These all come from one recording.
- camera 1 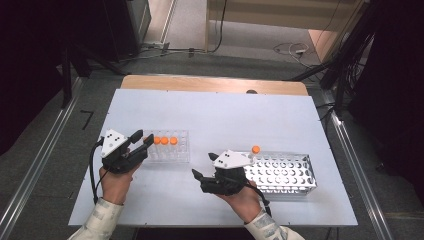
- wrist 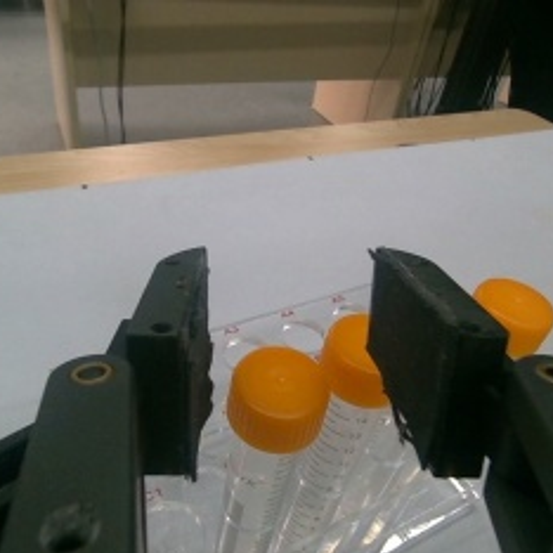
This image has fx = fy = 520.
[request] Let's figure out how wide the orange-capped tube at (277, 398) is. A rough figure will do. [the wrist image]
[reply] 2 centimeters
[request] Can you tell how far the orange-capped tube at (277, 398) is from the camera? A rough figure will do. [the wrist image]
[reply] 10 centimeters
